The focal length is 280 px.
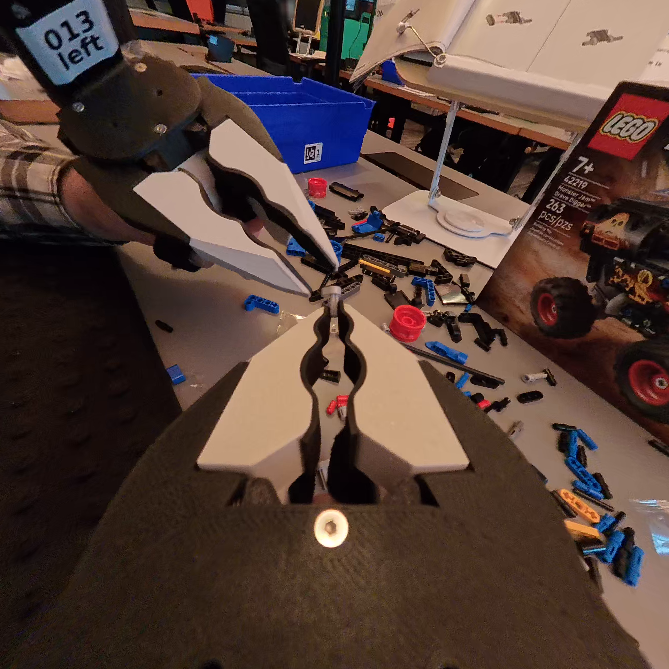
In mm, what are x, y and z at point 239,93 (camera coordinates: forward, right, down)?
(534, -180, -459)

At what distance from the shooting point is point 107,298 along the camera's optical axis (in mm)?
231

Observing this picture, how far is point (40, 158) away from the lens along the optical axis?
8.43 inches

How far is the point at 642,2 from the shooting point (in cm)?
26.7

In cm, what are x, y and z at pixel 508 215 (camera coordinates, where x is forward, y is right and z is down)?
(50.4, 31.3, -21.3)

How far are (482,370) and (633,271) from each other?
0.411 feet

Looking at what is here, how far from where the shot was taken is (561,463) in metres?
0.205

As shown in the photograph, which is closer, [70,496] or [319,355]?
[319,355]

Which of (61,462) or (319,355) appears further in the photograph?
(61,462)

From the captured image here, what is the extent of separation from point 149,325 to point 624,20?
0.529 meters

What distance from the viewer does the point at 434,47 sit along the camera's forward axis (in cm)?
31.6

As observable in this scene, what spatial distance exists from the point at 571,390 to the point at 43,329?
1.406 ft

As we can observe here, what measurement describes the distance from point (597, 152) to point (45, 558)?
396 millimetres

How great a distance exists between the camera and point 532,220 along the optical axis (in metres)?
0.246

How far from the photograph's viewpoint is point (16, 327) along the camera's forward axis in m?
0.201

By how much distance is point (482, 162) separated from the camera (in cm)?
202.8

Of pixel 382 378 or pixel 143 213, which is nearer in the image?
pixel 382 378
